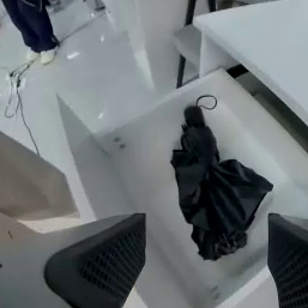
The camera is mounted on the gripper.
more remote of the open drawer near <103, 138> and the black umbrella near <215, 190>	The open drawer
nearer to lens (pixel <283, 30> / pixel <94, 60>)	Pixel <283, 30>
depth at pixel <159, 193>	14.3 inches
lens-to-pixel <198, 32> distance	27.9 inches
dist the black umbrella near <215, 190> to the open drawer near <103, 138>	8.7 inches
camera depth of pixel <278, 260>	2.7 inches
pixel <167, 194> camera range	14.2 inches
